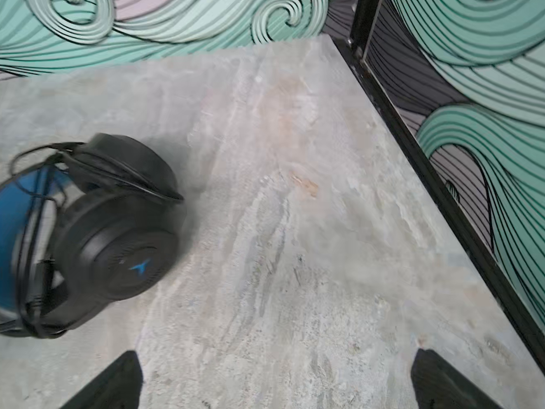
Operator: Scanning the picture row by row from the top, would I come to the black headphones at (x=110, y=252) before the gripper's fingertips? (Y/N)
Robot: Y
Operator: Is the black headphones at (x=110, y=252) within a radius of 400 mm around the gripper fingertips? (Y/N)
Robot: Y
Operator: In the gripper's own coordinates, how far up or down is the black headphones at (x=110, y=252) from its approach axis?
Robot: 43 mm down
